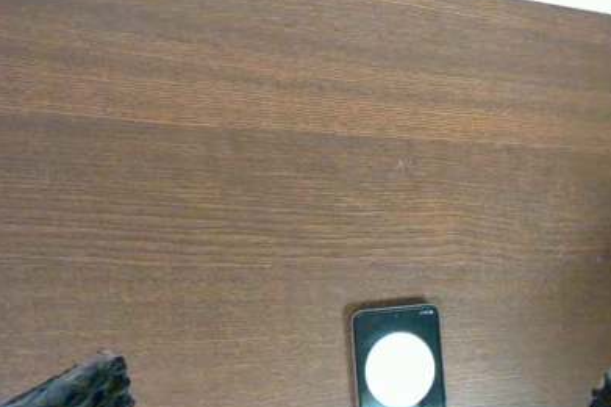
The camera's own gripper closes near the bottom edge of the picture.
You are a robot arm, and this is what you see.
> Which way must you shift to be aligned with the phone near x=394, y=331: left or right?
right
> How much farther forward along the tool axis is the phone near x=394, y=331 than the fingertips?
approximately 24.3 centimeters
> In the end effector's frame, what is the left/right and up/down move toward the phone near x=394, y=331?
1.6 centimeters to the right, 18.4 centimeters down
